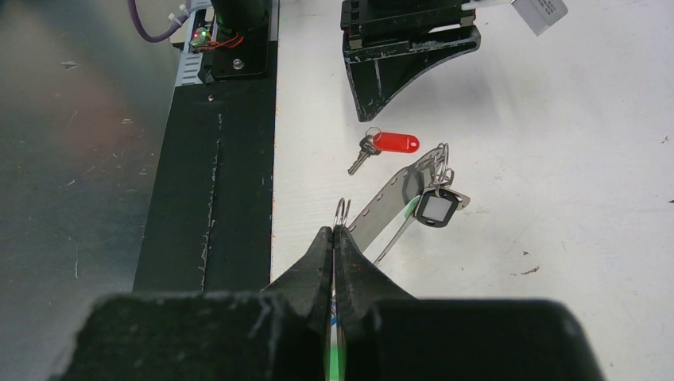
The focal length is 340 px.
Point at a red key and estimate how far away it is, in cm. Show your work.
Position in the image: (389, 142)
Endpoints: (372, 140), (418, 144)
Span in the image = sqrt((418 - 372)^2 + (144 - 140)^2) = 46 px
Real span: about 4.8 cm
Depth = focal length * real span / span in the image = 340 * 4.8 / 46 = 35.5 cm
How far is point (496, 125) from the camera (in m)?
0.37
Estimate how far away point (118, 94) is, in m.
0.42
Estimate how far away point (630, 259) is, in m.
0.30
